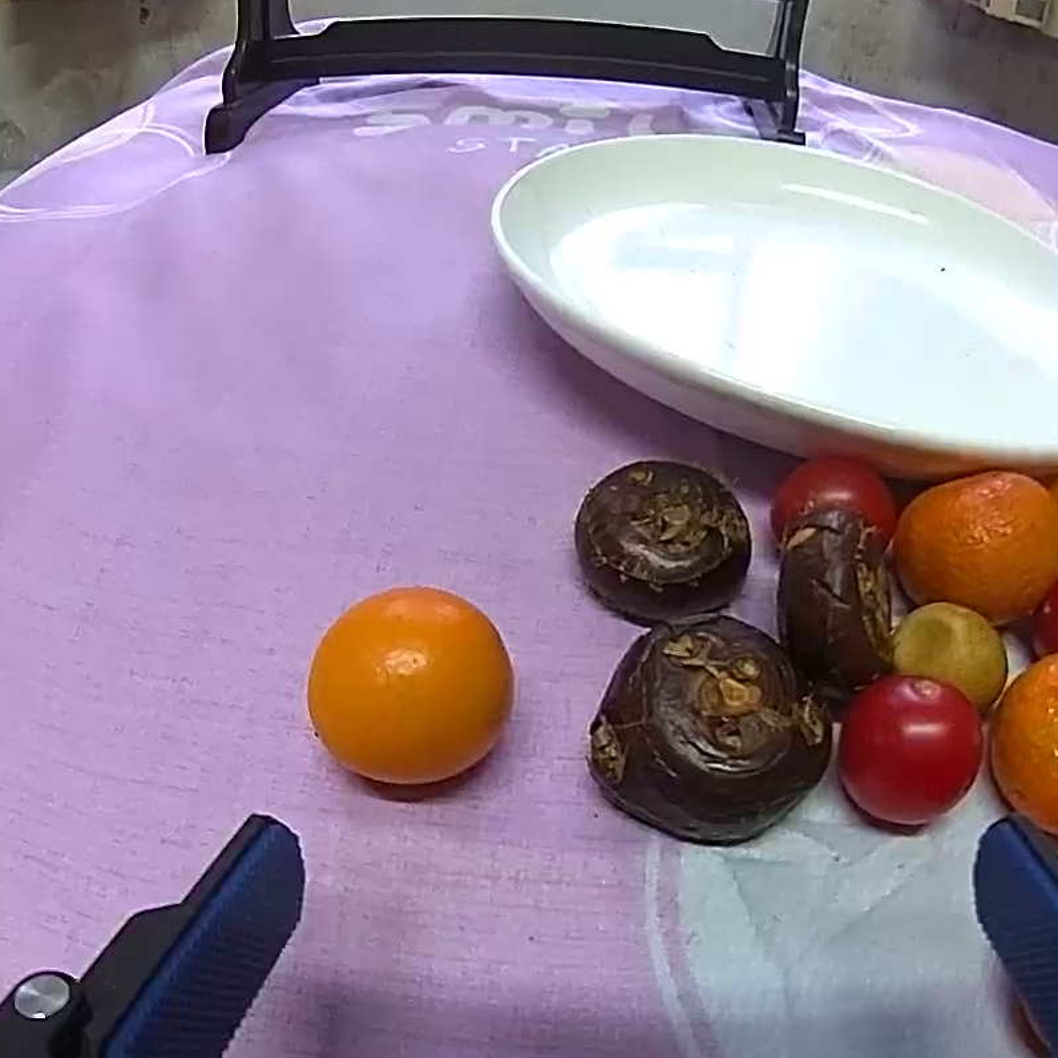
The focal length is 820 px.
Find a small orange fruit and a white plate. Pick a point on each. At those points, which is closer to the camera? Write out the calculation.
Small orange fruit: pixel (407, 678), depth: about 13.9 cm
White plate: pixel (806, 301), depth: about 29.8 cm
Comparison: 13.9 < 29.8
Answer: small orange fruit
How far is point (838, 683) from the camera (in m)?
0.163
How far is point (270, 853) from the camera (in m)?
0.101
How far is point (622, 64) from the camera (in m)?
0.434
